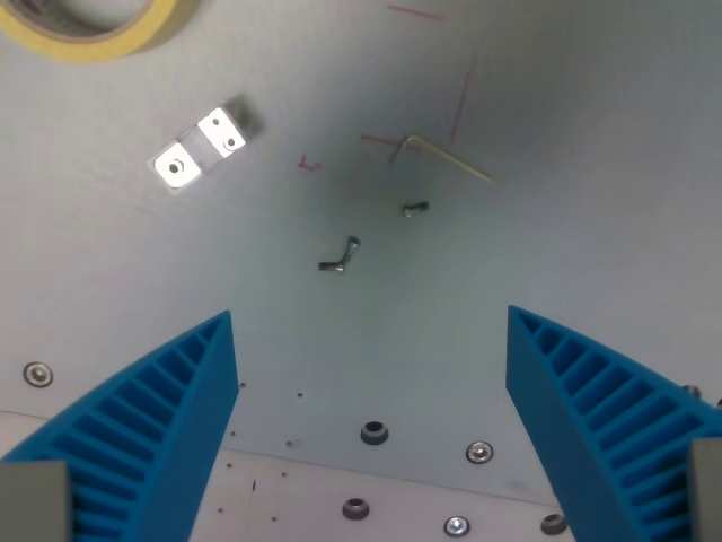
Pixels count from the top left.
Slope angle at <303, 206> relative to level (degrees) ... 0 deg
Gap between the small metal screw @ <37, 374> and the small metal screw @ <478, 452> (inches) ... 10.4 inches
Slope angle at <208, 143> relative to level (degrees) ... 14 deg
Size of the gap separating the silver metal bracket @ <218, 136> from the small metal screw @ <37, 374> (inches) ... 6.0 inches
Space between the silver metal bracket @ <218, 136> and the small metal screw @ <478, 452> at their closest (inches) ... 9.4 inches
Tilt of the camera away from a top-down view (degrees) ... 21 deg
